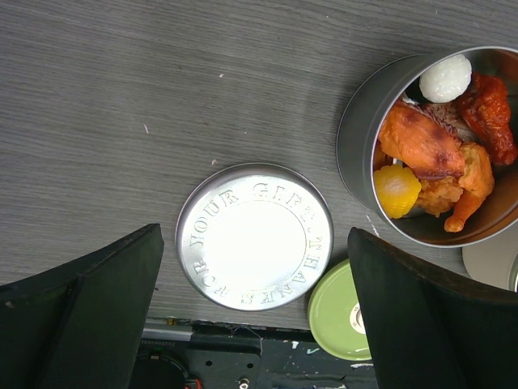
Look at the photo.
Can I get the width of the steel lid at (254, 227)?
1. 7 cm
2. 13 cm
2
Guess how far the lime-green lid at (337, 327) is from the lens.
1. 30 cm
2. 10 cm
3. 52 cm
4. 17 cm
1
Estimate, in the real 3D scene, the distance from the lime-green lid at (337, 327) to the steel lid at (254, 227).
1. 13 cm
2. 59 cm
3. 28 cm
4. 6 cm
1
